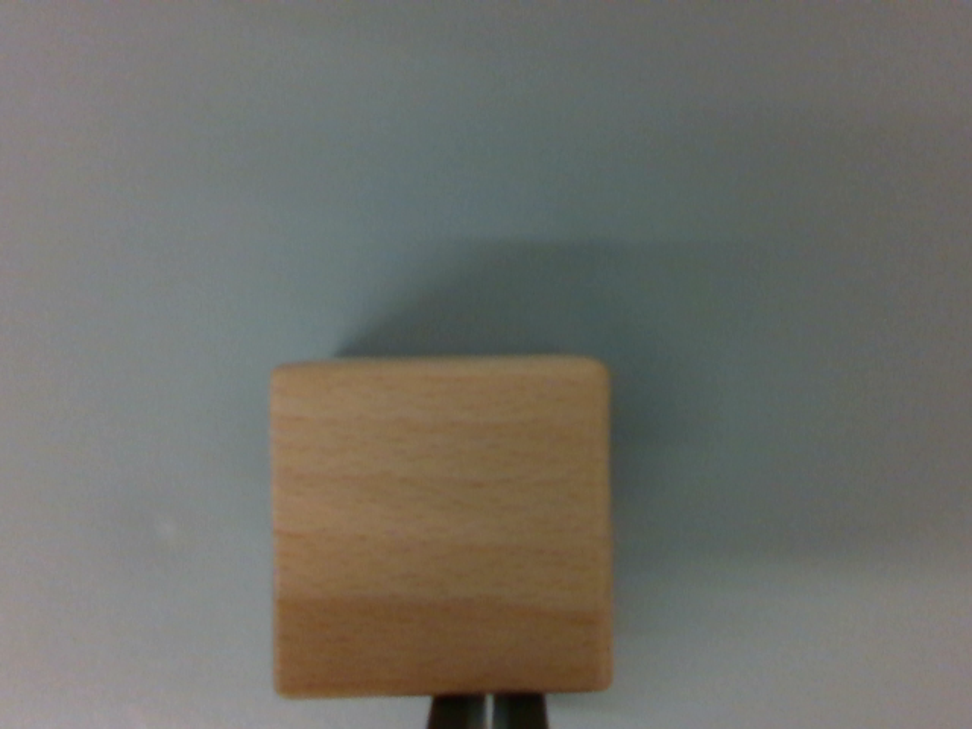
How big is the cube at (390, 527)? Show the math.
True span ≈ 4.3 cm
Edge pixels: (272, 529), (609, 524)
Span in the image = √((609 − 272)² + (529 − 524)²) = 337 px
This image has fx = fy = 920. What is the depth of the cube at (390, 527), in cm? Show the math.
Depth = focal length × true span ÷ span in the image = 920 × 4.3 ÷ 337 = 11.7 cm
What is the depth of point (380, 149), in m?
0.158
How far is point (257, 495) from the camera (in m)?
0.162
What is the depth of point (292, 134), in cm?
15.8
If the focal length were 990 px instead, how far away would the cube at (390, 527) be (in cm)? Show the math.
Depth = focal length × true span ÷ span in the image = 990 × 4.3 ÷ 337 = 12.6 cm
